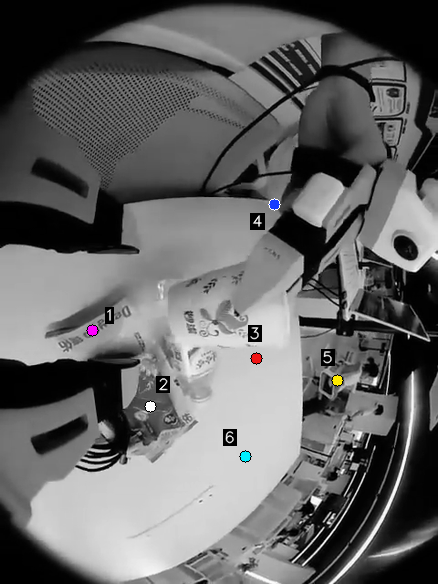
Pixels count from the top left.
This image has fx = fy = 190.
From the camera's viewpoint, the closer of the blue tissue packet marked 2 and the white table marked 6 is the blue tissue packet.
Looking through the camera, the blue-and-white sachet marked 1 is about 6.1 inches away.
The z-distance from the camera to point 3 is 15.0 inches.
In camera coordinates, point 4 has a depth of 17.0 inches.
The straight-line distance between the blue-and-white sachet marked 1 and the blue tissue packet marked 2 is 4.5 inches.
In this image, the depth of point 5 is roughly 77.3 inches.
